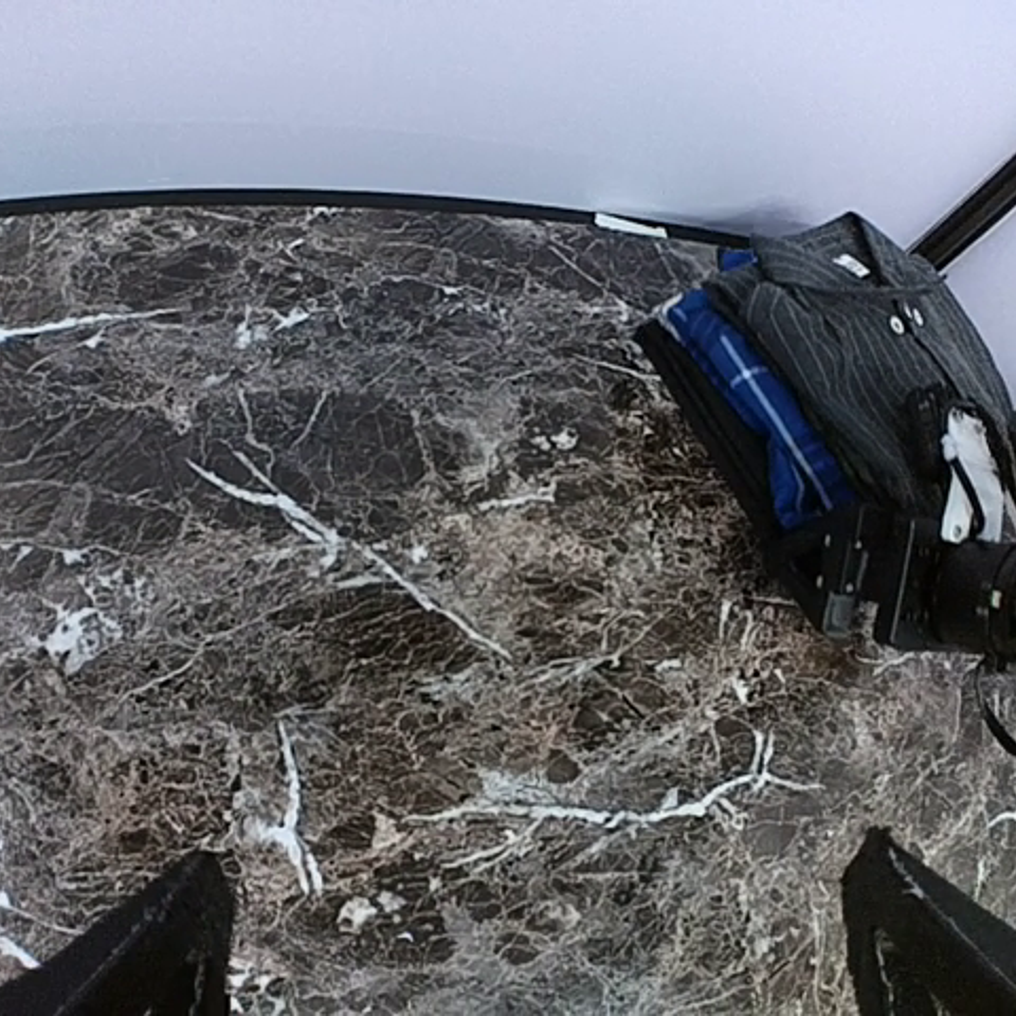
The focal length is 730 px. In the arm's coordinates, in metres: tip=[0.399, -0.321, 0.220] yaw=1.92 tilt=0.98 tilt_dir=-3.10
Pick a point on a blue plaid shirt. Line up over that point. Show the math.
Blue plaid shirt: at (754, 403)
Spot straight below the gripper: (332, 874)
Error right in the picture: about 0.195 m
Error up in the picture: about 0.238 m
Picture right, in the arm's axes = (cos(yaw), sin(yaw)) = (cos(1.92), sin(1.92)) = (-0.342, 0.940)
Picture up, in the arm's axes = (-sin(yaw), cos(yaw)) = (-0.940, -0.342)
Move = error right * picture right + error up * picture up = 0.195 * (-0.342, 0.940) + 0.238 * (-0.940, -0.342) = (-0.290, 0.102) m
Target = tip + move = (0.399, -0.321) + (-0.290, 0.102) = (0.109, -0.219) m
Length of the move = sqrt((-0.290)^2 + 0.102^2) = 0.307 m
Lined up already (within 0.02 m)? 0.307 >= 0.02, so no
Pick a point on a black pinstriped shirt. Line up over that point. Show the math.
Black pinstriped shirt: at (860, 339)
Spot straight below the gripper: (332, 874)
Error right in the picture: about 0.255 m
Error up in the picture: about 0.276 m
Picture right, in the arm's axes = (cos(yaw), sin(yaw)) = (cos(1.92), sin(1.92)) = (-0.342, 0.940)
Picture up, in the arm's axes = (-sin(yaw), cos(yaw)) = (-0.940, -0.342)
Move = error right * picture right + error up * picture up = 0.255 * (-0.342, 0.940) + 0.276 * (-0.940, -0.342) = (-0.347, 0.145) m
Target = tip + move = (0.399, -0.321) + (-0.347, 0.145) = (0.052, -0.176) m
Length of the move = sqrt((-0.347)^2 + 0.145^2) = 0.376 m
Lined up already (within 0.02 m)? 0.376 >= 0.02, so no
